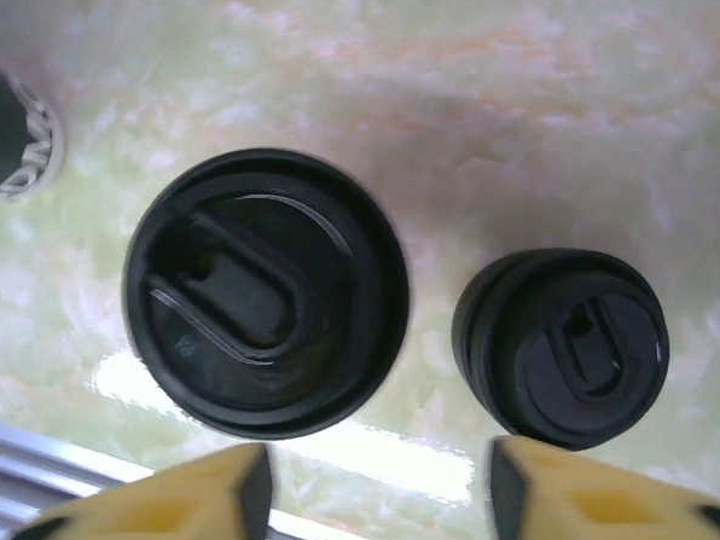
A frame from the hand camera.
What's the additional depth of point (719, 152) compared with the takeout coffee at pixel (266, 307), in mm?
107
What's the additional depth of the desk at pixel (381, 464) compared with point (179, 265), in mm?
123
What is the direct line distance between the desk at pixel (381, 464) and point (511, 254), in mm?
133
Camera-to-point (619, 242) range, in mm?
242
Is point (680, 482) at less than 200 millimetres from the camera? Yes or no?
no
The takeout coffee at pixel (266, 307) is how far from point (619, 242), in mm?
198
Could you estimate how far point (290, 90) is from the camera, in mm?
252
